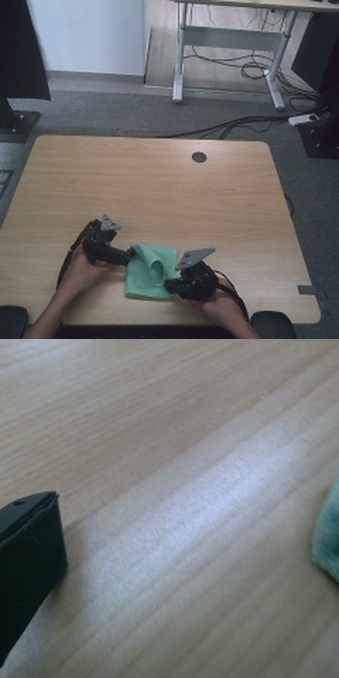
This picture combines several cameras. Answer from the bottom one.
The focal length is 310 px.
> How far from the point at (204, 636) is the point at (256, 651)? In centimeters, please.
1.6 centimeters
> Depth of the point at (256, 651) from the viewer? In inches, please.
3.5 inches
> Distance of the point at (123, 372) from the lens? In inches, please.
5.1 inches
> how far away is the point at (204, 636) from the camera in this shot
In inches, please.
3.5 inches
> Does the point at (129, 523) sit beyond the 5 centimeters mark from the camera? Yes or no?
yes
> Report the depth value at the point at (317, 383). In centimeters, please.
12.9 centimeters
